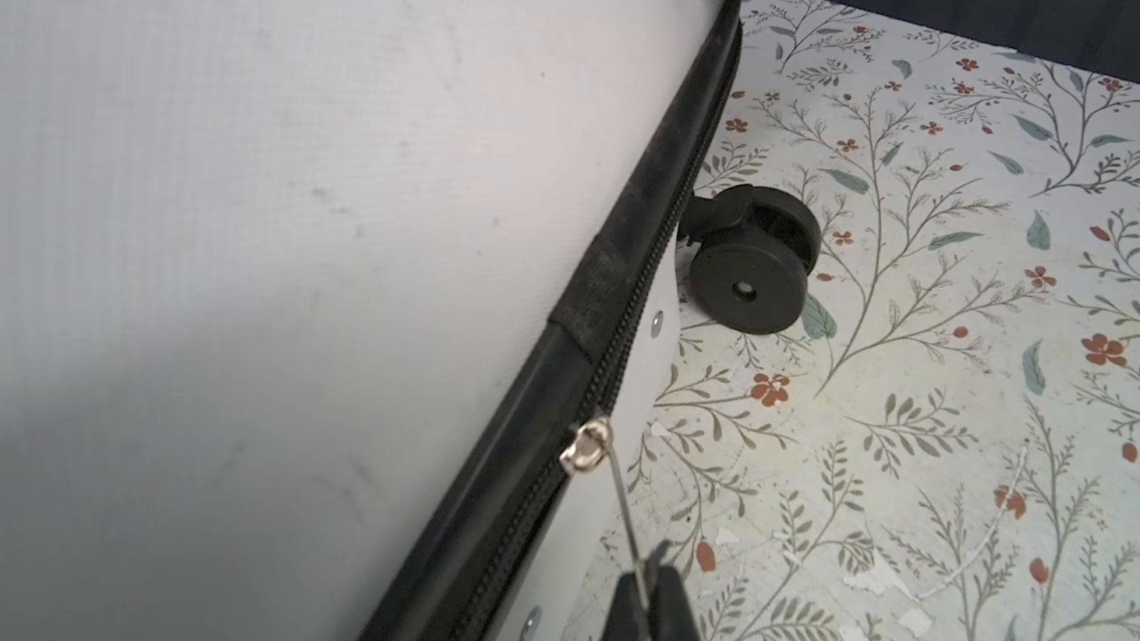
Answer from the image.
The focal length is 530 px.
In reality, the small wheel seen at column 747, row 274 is 5 centimeters wide.
